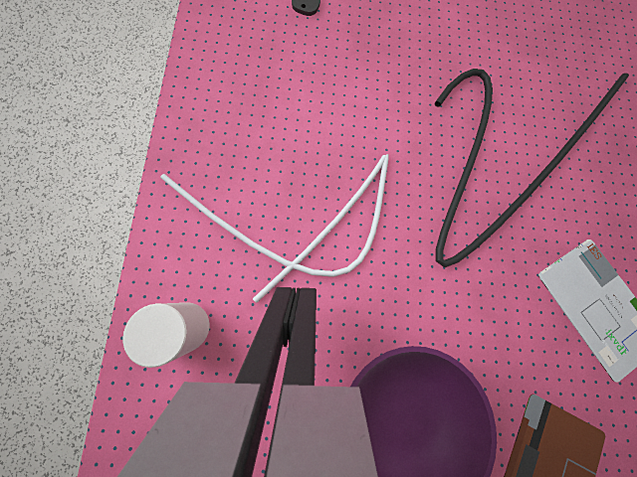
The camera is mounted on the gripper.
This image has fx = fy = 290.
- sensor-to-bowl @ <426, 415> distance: 17.9 cm
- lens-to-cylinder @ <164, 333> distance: 14.5 cm
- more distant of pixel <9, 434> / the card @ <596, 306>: pixel <9, 434>
